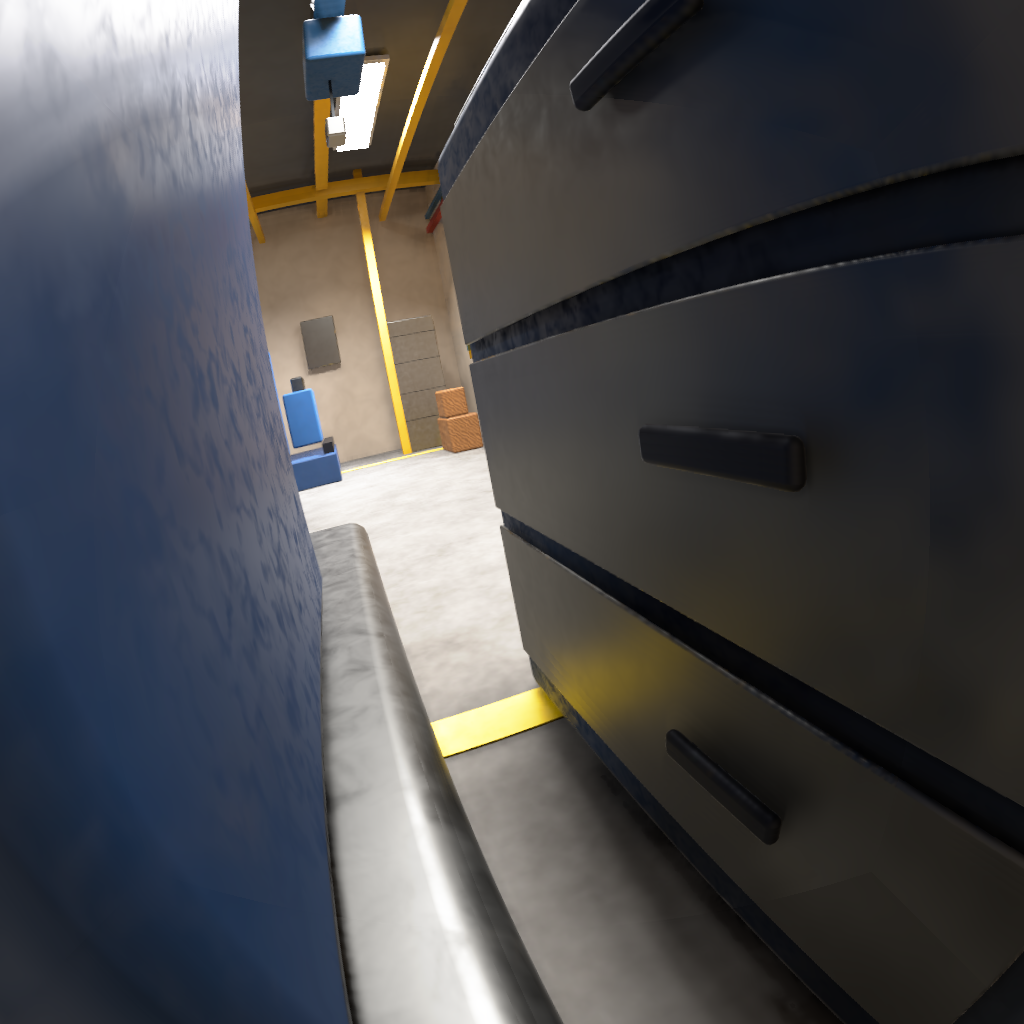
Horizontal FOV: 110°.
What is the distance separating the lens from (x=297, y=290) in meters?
7.617

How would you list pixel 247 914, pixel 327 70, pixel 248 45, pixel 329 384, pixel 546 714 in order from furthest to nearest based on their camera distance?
pixel 329 384, pixel 248 45, pixel 327 70, pixel 546 714, pixel 247 914

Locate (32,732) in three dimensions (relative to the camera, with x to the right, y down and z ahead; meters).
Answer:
(-0.107, 0.049, 0.077)

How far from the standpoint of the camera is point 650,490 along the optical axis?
0.551m

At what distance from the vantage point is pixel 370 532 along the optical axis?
3.352 meters

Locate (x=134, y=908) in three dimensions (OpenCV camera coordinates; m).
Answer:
(-0.097, 0.102, 0.085)

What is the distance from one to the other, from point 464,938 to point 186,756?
252 mm

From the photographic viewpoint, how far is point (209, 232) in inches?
14.69

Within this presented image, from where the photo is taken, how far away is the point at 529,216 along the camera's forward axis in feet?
2.091

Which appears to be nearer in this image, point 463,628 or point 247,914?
point 247,914

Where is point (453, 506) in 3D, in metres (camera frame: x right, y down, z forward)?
(-0.403, -0.038, 3.648)

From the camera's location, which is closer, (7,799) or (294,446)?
(7,799)

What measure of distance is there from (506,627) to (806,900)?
137.9 centimetres

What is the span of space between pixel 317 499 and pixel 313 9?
4.417 m

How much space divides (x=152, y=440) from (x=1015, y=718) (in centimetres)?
47.4

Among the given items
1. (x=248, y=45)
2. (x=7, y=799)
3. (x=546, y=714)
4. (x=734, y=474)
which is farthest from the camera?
(x=248, y=45)

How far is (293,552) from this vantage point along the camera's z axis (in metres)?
0.578

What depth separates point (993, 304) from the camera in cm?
17.2

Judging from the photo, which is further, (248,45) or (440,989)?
(248,45)

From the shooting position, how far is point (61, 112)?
9.9 centimetres

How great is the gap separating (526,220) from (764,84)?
44.4 centimetres

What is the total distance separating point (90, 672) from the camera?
106mm

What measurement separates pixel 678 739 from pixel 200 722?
0.532 metres
